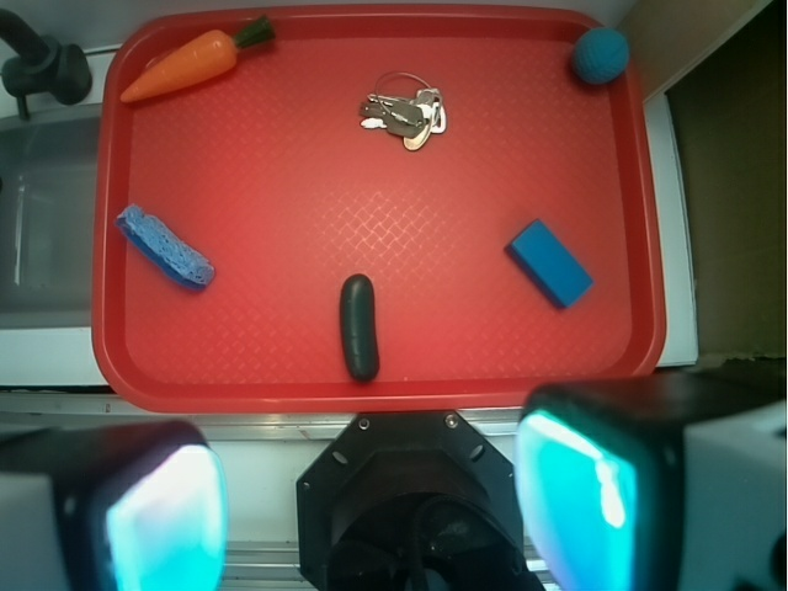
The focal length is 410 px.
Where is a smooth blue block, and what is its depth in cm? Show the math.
Location: (550, 262)
Edge pixels: (521, 232), (579, 298)
Apparent span = √((579 - 521)² + (298 - 232)²) = 88 px
Actual span ≈ 6.3 cm
Depth = focal length × actual span / apparent span = 410 × 6.3 / 88 = 29.4 cm
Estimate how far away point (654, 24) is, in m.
0.267
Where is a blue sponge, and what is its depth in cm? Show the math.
Location: (164, 246)
Edge pixels: (122, 213), (207, 284)
Apparent span = √((207 - 122)² + (284 - 213)²) = 111 px
Actual span ≈ 7.4 cm
Depth = focal length × actual span / apparent span = 410 × 7.4 / 111 = 27.3 cm
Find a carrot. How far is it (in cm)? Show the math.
Location: (185, 64)
Edge pixels: (120, 99), (270, 24)
Apparent span = √((270 - 120)² + (99 - 24)²) = 168 px
Actual span ≈ 12.5 cm
Depth = focal length × actual span / apparent span = 410 × 12.5 / 168 = 30.5 cm
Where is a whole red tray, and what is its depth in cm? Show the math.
Location: (369, 392)
Edge pixels: (96, 214), (652, 202)
Apparent span = √((652 - 96)² + (214 - 202)²) = 556 px
Actual span ≈ 40.5 cm
Depth = focal length × actual span / apparent span = 410 × 40.5 / 556 = 29.9 cm
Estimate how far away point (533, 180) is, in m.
0.302
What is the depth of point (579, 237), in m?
0.299
